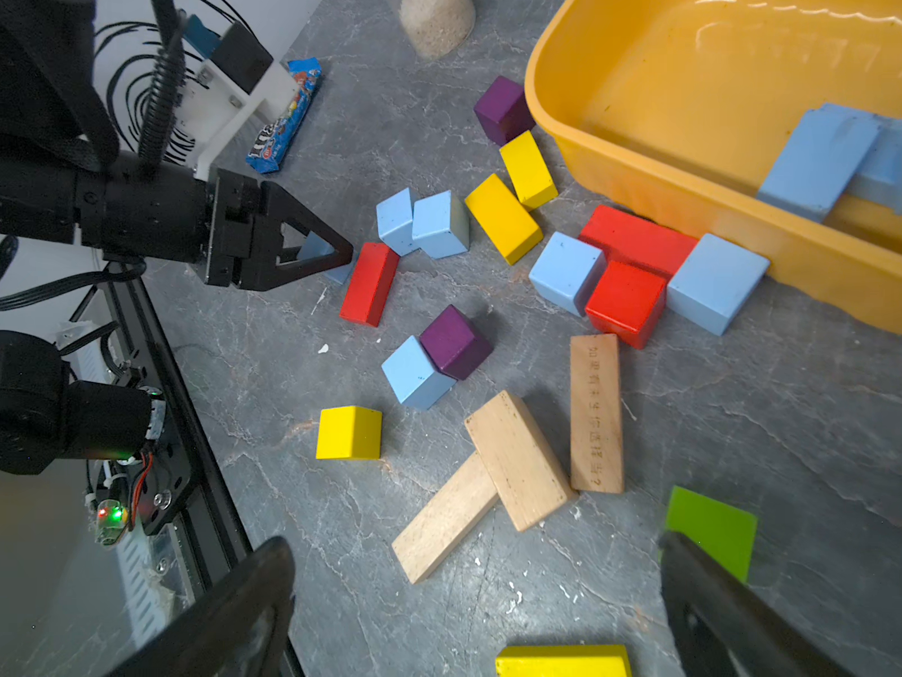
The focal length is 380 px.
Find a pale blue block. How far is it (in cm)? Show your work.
Position in the image: (420, 384)
Opposite edges: (392, 353), (436, 400)
Span in the image = sqrt((436 - 392)^2 + (400 - 353)^2) = 64 px
Real span ≈ 4.0 cm
Depth = focal length * real span / span in the image = 380 * 4.0 / 64 = 23.8 cm
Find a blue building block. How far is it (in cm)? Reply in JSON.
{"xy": [713, 283], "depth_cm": 17.3}
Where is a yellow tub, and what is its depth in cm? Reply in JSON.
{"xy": [672, 90], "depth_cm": 23.5}
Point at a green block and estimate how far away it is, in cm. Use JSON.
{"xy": [721, 527], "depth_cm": 14.8}
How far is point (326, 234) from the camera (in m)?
0.286
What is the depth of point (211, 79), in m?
0.228
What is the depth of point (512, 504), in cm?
18.4
